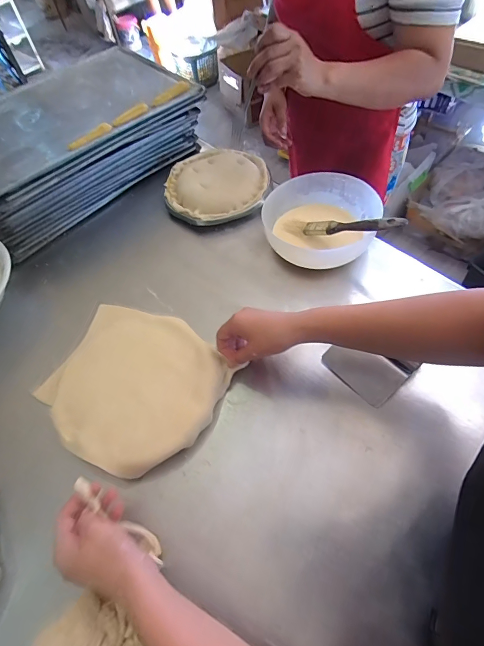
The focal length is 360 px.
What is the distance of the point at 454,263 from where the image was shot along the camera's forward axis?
1.716 m

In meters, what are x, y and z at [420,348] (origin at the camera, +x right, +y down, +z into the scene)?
(0.183, 0.026, 0.369)

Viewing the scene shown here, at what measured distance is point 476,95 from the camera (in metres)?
1.367

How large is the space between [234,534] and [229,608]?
65 mm

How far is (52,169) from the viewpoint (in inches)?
25.00

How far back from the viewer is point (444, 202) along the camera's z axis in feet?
5.572

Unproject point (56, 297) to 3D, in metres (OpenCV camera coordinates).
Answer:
(-0.316, -0.043, 0.614)

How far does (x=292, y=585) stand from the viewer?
37.6 centimetres

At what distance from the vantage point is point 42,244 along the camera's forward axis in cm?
69.6

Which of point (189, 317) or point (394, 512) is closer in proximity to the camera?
point (394, 512)

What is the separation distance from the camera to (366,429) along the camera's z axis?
44.5 cm

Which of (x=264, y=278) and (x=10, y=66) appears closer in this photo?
(x=264, y=278)

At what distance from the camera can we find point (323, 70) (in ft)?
1.913

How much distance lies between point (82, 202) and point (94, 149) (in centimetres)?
10.2

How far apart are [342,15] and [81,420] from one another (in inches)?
31.12

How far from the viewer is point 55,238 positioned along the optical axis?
70.4cm

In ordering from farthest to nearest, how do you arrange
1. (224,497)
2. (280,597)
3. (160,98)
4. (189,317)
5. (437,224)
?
(437,224) > (160,98) > (189,317) > (224,497) > (280,597)

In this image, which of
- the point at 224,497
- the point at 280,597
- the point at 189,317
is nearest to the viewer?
the point at 280,597

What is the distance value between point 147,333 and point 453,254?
5.561 ft

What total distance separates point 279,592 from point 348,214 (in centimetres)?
55.6

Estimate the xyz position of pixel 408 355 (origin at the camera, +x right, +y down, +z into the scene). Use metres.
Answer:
(0.176, 0.035, 0.380)

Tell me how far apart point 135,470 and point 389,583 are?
0.291m

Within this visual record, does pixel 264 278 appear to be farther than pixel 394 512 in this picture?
Yes
